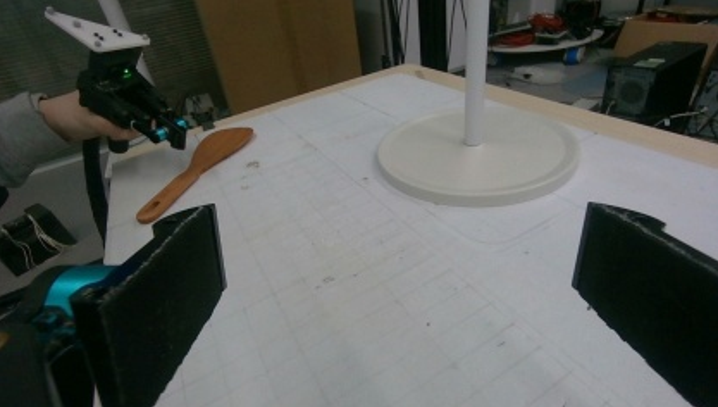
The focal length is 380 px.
Question: Let me know whether the spatula located at (204, 161) is farther from the camera than 34 cm. (yes/no)
Answer: Yes.

Question: Give the depth of the point at (357, 216) relative to the camera. Use cm. Reply in plain English.
Answer: Estimated at 34.2 cm.

Question: Guess how far the point at (482, 25) is from the lens. Use cm. Reply in plain English.
Answer: That's 33.8 cm.

Question: For the point at (66, 192) and the point at (395, 354), which is farther from the camera? Reply in plain English.
Answer: I think the point at (66, 192).

Question: The point at (680, 228) or the point at (50, 247): which one is nearer the camera? Reply in plain English.
Answer: The point at (680, 228), I think.

